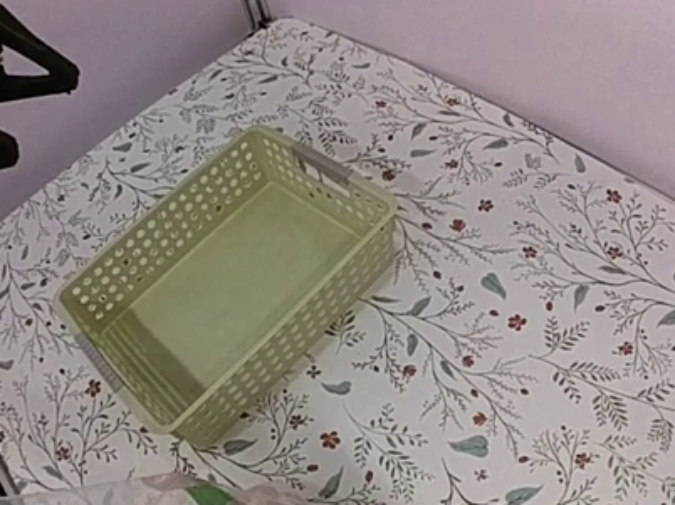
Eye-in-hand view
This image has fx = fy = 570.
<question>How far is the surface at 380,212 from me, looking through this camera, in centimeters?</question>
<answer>54</answer>
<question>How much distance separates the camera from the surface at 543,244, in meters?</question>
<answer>0.56</answer>
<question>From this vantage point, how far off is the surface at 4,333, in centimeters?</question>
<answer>61</answer>
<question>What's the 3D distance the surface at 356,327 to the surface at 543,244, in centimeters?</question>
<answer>21</answer>
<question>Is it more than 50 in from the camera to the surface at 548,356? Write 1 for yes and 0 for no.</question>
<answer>0</answer>
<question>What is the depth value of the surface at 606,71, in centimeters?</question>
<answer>54</answer>
